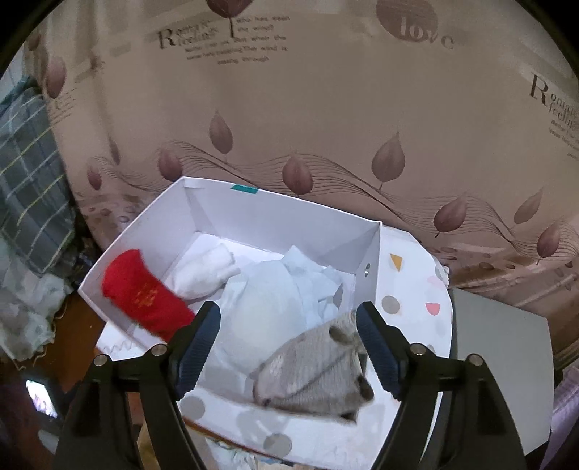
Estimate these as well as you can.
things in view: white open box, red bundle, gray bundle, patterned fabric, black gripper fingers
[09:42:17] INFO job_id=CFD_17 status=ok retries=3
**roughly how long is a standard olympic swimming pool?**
50 meters

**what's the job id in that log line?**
the job id is CFD_17.

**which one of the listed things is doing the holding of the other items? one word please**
box

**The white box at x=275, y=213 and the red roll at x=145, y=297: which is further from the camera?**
The white box.

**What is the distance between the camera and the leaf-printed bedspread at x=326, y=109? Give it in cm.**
27.4 cm.

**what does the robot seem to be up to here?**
it seems to be putting soft bundles into a container or taking them out.

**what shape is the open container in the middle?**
it's rectangular with an open top.

